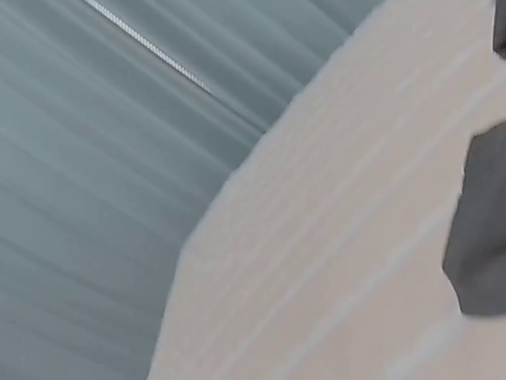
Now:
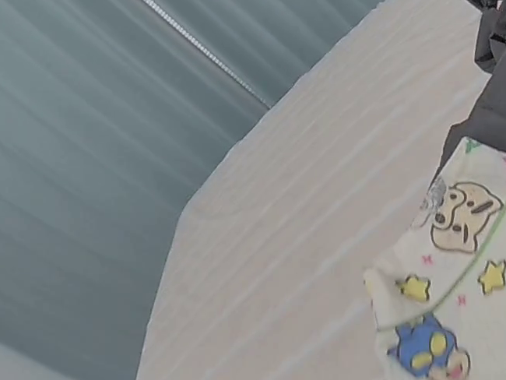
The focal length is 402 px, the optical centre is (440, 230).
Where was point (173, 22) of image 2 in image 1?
[159, 50]
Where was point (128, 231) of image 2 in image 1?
[130, 271]
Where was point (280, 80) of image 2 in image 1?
[275, 101]
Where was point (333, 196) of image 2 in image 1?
[328, 235]
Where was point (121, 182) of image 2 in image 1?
[119, 221]
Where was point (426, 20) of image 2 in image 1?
[427, 15]
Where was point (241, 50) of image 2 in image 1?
[232, 73]
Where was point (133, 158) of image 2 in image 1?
[129, 195]
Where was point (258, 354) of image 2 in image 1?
out of view
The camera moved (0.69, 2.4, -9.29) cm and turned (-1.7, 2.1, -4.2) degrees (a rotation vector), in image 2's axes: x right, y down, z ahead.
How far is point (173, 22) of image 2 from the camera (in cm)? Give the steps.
Same point in image 1: (159, 50)
Lens distortion: too large to triangulate
Depth by eye ≈ 98.4 cm
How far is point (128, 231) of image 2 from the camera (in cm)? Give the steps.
Same point in image 1: (130, 271)
Lens distortion: too large to triangulate
Depth by eye ≈ 126.5 cm
